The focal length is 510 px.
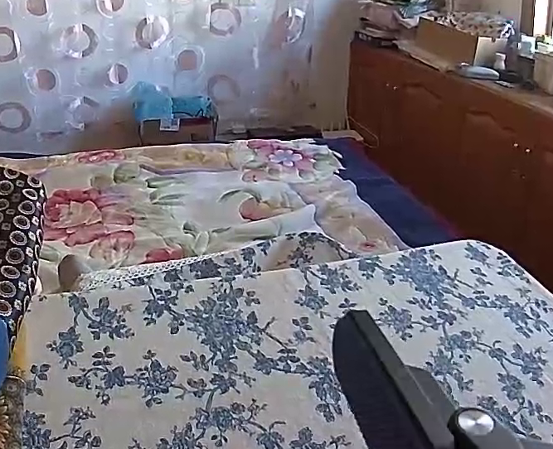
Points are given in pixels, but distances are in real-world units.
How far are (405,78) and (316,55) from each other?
46.5 centimetres

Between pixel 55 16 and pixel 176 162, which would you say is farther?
pixel 55 16

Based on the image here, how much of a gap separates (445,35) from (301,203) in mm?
1043

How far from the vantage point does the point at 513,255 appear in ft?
5.222

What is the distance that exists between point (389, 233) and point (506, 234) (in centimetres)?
70.4

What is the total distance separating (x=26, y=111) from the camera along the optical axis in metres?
1.833

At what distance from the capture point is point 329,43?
2.238m

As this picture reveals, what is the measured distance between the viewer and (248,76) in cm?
214.3

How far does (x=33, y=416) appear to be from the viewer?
318 millimetres

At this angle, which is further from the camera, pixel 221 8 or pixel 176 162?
pixel 221 8

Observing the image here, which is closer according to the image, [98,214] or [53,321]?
[53,321]

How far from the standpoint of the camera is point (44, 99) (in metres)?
1.846

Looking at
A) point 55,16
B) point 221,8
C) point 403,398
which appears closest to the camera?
point 403,398

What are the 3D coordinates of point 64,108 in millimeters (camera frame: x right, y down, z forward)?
(-841, -464, 1895)

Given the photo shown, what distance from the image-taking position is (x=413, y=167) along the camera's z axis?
2039 millimetres

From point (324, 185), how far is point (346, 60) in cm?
119.0

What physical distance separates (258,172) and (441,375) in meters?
1.030

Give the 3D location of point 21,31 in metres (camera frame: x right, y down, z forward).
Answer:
(-0.955, -0.747, 1.695)

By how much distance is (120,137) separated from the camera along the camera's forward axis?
2038 mm

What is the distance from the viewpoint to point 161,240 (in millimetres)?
1028

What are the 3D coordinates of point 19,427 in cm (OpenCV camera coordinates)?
(-15.1, 12.9, 27.0)

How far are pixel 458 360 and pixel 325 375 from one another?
12.1 cm

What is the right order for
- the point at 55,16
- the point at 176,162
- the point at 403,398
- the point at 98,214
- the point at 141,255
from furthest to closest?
the point at 55,16 → the point at 176,162 → the point at 98,214 → the point at 141,255 → the point at 403,398
